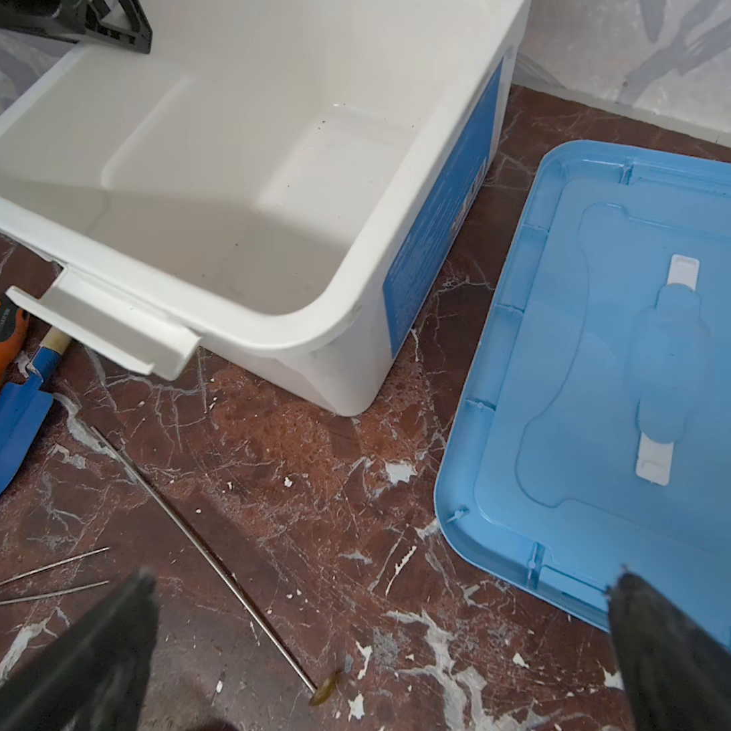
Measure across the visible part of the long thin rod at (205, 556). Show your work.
True span ≈ 22.2 cm
Edge pixels: (108, 440), (317, 688)
Span in the image = √((317 - 108)² + (688 - 440)²) = 324 px
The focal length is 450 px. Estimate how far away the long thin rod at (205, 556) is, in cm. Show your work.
Depth = focal length · true span / span in the image = 450 · 22.2 / 324 = 30.8 cm
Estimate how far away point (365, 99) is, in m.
0.441
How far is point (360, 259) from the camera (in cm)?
17.8
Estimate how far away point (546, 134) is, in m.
0.422
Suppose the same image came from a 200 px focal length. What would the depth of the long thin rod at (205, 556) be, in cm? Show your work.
Depth = focal length · true span / span in the image = 200 · 22.2 / 324 = 13.7 cm
